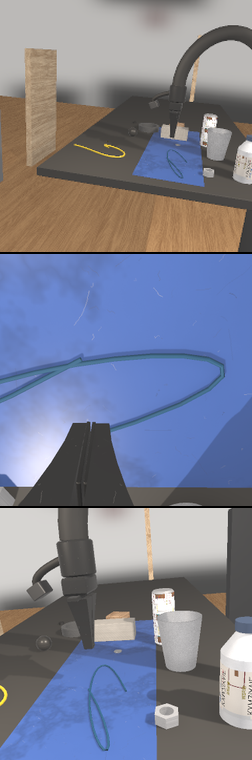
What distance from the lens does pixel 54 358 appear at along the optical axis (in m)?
0.180

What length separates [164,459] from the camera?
218 millimetres

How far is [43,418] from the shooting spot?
200 millimetres

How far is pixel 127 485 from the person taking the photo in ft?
0.754

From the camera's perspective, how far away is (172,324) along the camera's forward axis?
0.171 meters

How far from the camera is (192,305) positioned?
166mm

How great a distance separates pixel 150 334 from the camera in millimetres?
174

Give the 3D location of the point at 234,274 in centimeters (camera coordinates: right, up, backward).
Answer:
(6.4, 6.2, -15.9)

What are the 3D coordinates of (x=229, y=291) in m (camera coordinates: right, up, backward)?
(0.063, 0.053, -0.163)

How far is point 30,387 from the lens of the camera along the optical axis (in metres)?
0.186

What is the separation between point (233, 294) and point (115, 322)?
0.243 feet

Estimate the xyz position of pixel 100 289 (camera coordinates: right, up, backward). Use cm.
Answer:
(-1.5, 5.5, -16.2)

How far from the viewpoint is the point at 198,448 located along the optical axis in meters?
0.213
